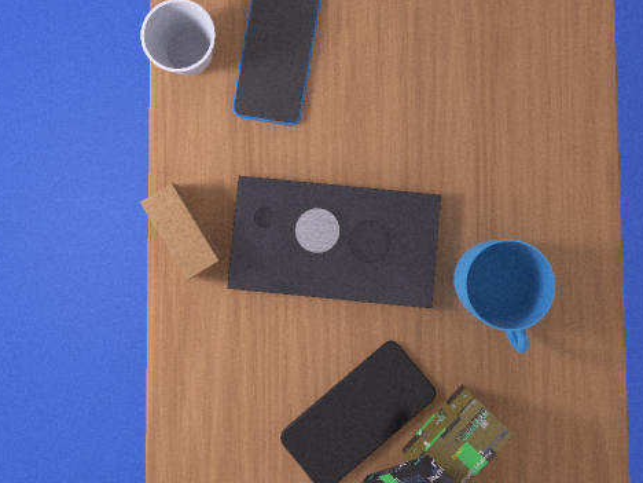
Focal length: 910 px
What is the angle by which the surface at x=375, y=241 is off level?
0 degrees
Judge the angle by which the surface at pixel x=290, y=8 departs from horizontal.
0 degrees
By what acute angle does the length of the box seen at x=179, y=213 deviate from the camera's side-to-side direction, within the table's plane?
58 degrees
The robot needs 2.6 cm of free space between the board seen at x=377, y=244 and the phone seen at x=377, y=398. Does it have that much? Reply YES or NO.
YES
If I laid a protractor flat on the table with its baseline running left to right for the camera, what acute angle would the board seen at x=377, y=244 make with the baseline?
5 degrees
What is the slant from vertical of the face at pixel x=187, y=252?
90 degrees
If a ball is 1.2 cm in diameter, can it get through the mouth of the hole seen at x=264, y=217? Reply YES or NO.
YES
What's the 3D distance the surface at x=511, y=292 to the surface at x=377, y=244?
15.0 cm
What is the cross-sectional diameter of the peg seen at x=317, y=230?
4.6 cm
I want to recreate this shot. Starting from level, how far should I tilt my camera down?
89 degrees
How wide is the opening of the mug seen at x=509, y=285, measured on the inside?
8.4 cm
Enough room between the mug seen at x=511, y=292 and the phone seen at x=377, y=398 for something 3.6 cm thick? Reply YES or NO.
YES
